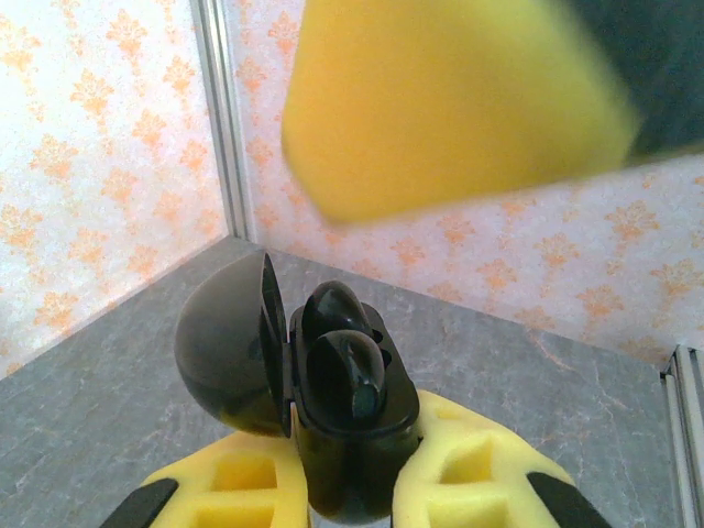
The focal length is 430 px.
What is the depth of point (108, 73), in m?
0.556
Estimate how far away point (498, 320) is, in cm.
61.3
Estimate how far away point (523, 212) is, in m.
0.586
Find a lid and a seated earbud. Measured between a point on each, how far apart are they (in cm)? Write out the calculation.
Lid: pixel (231, 332), depth ≈ 6.4 cm
Seated earbud: pixel (333, 307), depth ≈ 8.5 cm
Gap across the image ≈ 1.5 cm
Depth gap = 8.5 - 6.4 = 2.1 cm
Straight-line distance = sqrt(gap across the image^2 + depth gap^2) = sqrt(1.5^2 + 2.1^2) = 2.6 cm
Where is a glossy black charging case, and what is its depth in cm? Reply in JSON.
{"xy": [326, 382], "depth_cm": 6.9}
